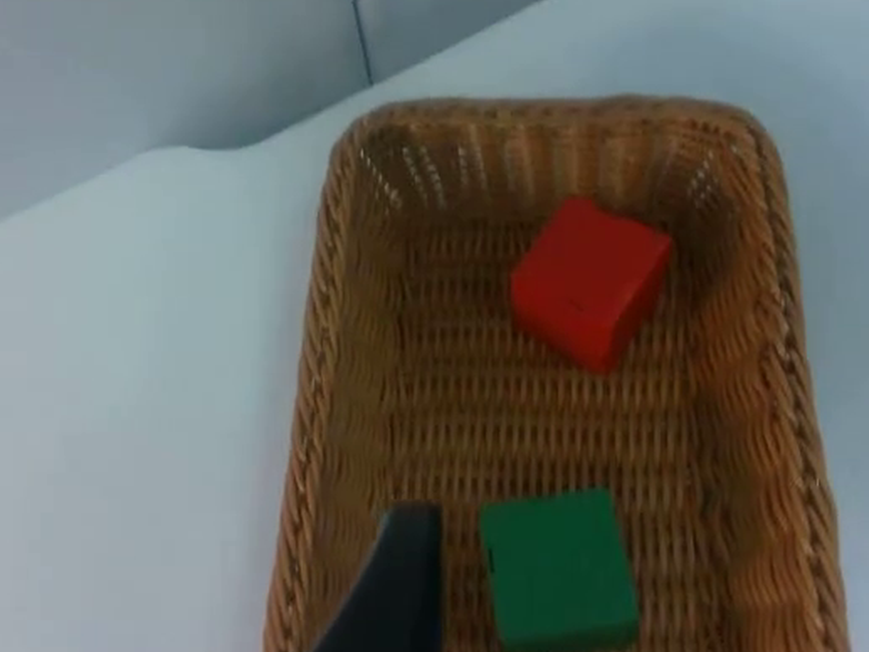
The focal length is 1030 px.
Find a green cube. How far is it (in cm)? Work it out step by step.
Location: (558, 570)
Edges: (490, 587), (629, 564)
Apparent span = √((629 − 490)² + (587 − 564)²) = 141 px
Real span ≈ 4.9 cm
Depth = focal length × real span ÷ apparent span = 1030 × 4.9 ÷ 141 = 35.8 cm
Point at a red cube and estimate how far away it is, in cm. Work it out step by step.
Location: (589, 284)
Edges: (548, 344), (629, 216)
Apparent span = √((629 − 548)² + (344 − 216)²) = 151 px
Real span ≈ 6.6 cm
Depth = focal length × real span ÷ apparent span = 1030 × 6.6 ÷ 151 = 45.0 cm
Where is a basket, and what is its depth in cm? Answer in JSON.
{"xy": [316, 372], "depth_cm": 41.0}
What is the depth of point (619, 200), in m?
0.488
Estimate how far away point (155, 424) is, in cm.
47.7
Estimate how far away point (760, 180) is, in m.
0.436
